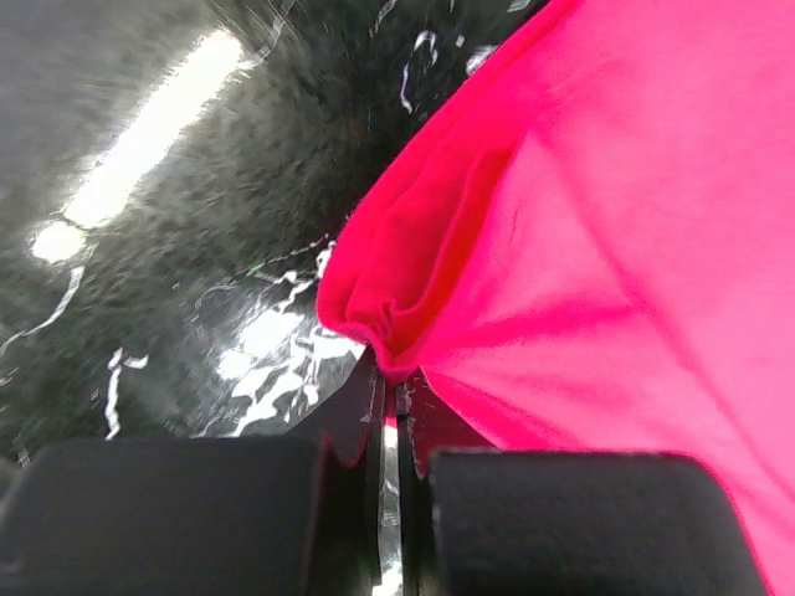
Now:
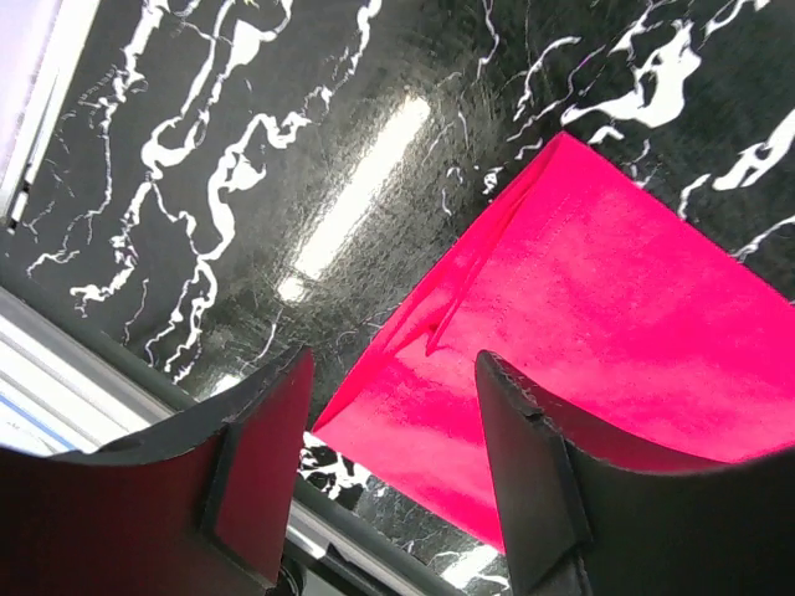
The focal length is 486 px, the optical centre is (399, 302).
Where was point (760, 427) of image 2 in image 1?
[699, 406]
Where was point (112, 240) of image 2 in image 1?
out of view
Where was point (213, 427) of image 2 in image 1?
on the gripper
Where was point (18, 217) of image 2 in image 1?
out of view
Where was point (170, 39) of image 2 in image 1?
out of view
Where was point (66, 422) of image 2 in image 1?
out of view
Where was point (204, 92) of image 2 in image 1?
out of view
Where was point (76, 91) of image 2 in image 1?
out of view
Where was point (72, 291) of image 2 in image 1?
out of view
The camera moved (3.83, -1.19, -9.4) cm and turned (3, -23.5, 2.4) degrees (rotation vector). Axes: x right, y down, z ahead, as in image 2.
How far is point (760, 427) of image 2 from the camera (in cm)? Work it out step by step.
In image 1: (699, 406)
Lens distortion: small
Without the rotation = (699, 406) rotated by (-3, 23.5, -2.4) degrees = (1117, 468)
Parallax in x = 1117 - 760 = 357 px
Pixels from centre = 1117 - 399 = 718 px
Depth = (focal length * move right - pixels from centre * move ahead) / parallax = (486 * 3.83 - 718 * (-9.4)) / 357 = (1861.38 - (-6749.2)) / 357 = 8610.58 / 357 = 24.1 cm
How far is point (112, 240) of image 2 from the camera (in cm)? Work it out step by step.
In image 1: out of view, so can't triangulate
Depth by eye ~ 28.0 cm
